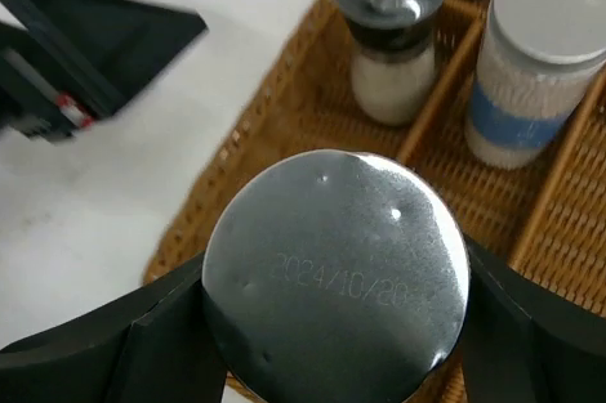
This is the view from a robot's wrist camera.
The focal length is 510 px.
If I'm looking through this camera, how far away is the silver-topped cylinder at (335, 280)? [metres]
Approximately 0.103 m

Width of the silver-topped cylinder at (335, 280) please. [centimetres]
Approximately 5.4 cm

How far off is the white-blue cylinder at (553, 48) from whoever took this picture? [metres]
Approximately 0.210 m

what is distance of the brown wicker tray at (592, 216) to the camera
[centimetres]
Approximately 33.1 cm

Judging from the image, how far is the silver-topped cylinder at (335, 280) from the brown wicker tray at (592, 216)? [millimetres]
Approximately 276 mm

